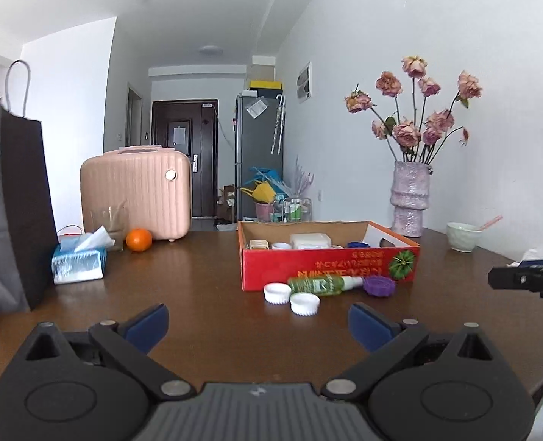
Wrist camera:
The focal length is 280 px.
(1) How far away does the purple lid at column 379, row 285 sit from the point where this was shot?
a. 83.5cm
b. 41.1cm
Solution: b
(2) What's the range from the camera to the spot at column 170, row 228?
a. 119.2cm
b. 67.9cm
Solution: b
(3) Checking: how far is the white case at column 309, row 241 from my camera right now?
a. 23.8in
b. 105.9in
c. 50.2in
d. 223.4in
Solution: a
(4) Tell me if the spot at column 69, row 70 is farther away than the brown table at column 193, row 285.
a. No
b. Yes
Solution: b
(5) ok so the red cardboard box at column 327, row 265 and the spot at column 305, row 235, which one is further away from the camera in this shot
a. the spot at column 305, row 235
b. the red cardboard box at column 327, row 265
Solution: a
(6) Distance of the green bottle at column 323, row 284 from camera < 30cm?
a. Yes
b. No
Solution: b
